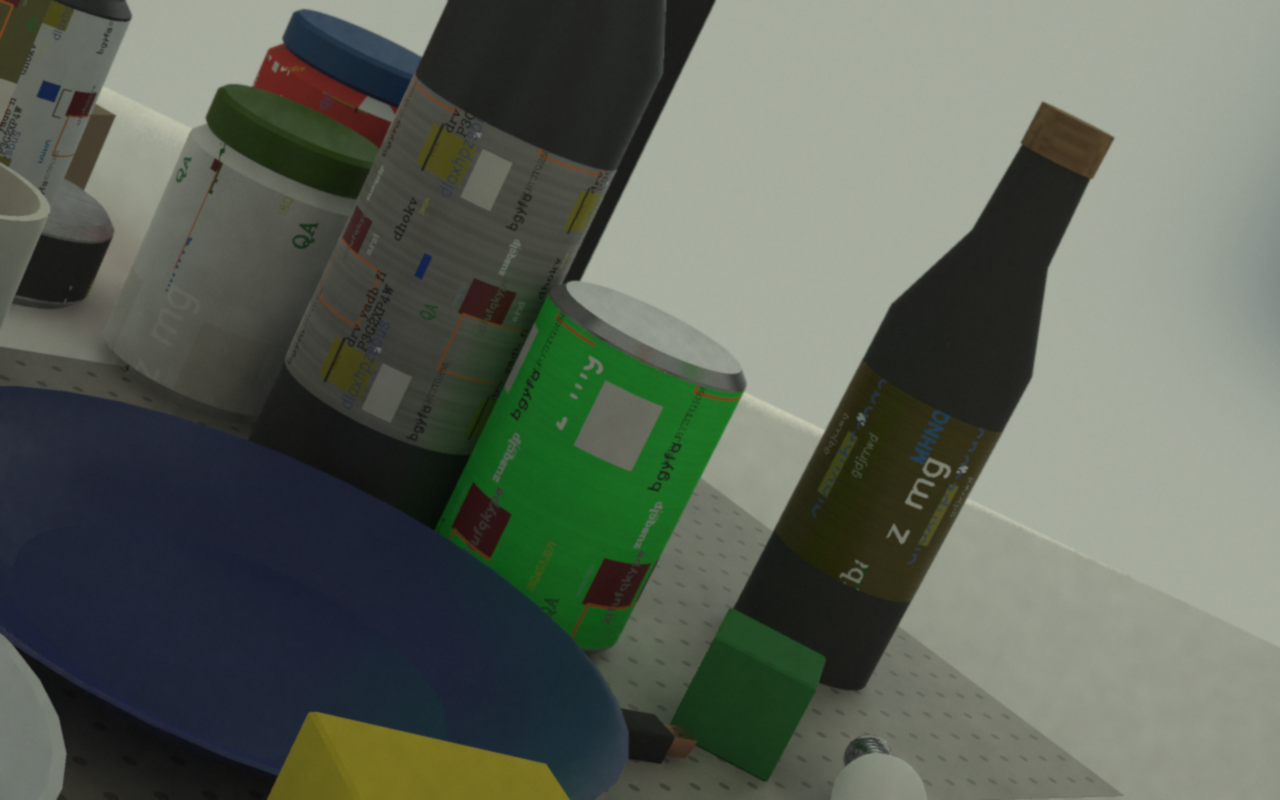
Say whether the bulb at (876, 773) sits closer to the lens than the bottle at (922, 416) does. Yes.
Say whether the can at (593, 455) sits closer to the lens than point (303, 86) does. Yes.
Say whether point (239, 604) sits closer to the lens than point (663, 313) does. Yes.
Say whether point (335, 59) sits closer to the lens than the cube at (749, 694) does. No.
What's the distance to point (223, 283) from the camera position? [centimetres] The camera sees point (223, 283) at a depth of 81.4 cm.
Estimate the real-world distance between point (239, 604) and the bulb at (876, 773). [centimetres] The distance of point (239, 604) from the bulb at (876, 773) is about 20.8 cm.
